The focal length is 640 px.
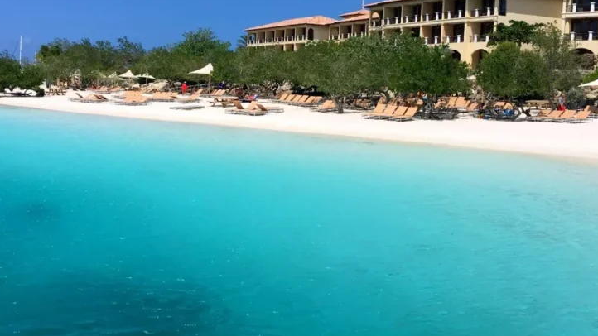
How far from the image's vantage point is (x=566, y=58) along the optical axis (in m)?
30.4

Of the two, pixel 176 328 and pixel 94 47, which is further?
pixel 94 47

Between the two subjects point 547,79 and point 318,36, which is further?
point 318,36

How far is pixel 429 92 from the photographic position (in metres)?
25.8

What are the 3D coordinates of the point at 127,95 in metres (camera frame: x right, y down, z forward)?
(-9.65, -4.10, 36.08)

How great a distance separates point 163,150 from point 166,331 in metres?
12.9

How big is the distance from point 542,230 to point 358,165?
641 centimetres

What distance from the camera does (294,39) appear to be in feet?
232

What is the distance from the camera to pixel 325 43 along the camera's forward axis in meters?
43.5

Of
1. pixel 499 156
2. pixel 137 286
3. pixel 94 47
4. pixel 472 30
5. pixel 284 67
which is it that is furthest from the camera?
pixel 94 47

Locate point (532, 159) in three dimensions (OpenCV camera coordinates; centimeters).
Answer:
(609, -23, 1660)

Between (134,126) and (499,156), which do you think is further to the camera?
(134,126)

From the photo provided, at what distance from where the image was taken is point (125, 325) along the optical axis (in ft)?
19.4

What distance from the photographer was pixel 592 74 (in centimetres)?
3236

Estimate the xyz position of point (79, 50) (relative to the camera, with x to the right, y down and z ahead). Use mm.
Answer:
(-22255, -11956, 64626)

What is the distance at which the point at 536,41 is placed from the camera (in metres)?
34.6

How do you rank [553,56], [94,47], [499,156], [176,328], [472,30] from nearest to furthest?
[176,328], [499,156], [553,56], [472,30], [94,47]

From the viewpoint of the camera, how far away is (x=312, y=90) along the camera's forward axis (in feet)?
139

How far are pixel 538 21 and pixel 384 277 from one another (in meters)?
44.2

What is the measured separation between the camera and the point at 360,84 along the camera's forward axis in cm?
2861

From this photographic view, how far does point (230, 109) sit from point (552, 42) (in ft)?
53.5

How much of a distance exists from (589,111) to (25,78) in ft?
115

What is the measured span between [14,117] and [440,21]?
1276 inches
